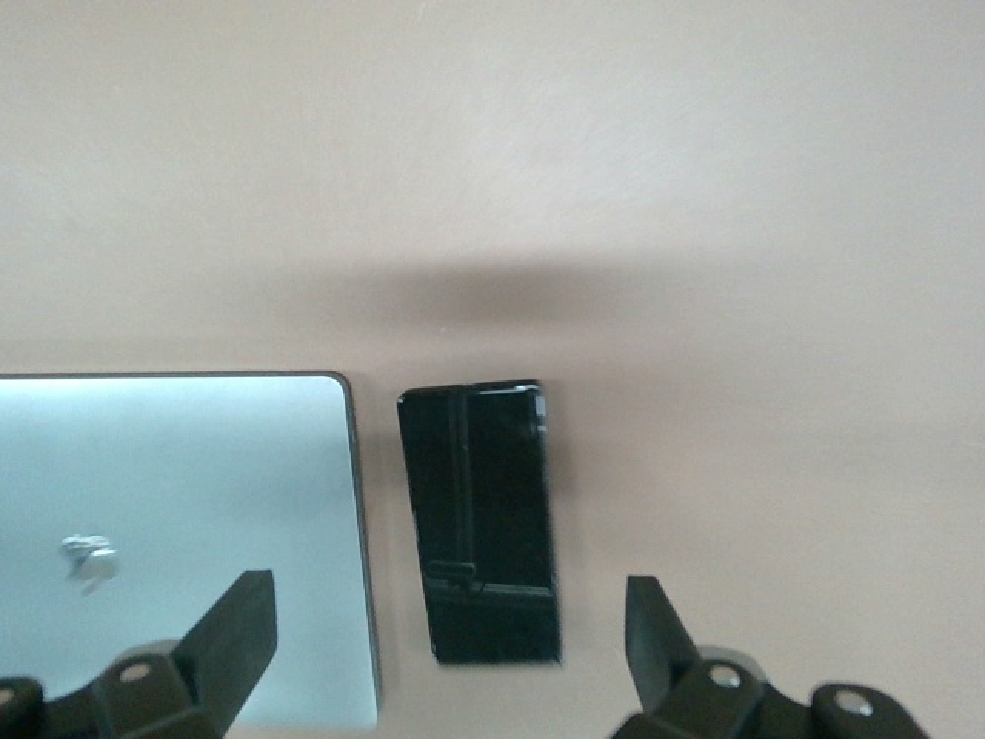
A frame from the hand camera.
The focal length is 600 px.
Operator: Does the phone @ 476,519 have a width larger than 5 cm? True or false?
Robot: True
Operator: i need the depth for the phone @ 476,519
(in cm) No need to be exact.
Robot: 30
